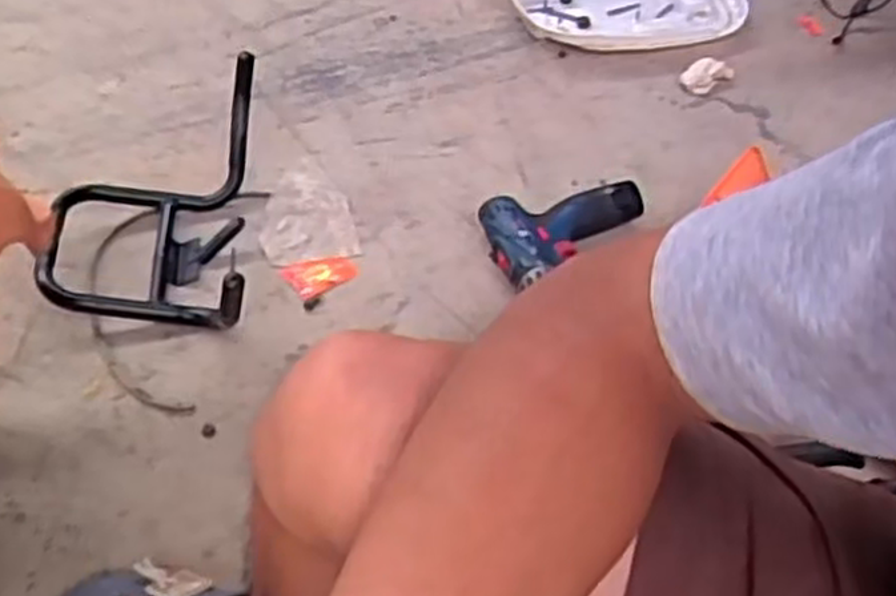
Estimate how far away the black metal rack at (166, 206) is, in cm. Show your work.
Edges: (239, 53), (237, 322)
Real span ≈ 27.5 cm
Span in the image = √((239 - 237)² + (322 - 53)²) = 269 px
Focal length ≈ 940 px
Depth = focal length · real span / span in the image = 940 · 27.5 / 269 = 96.1 cm
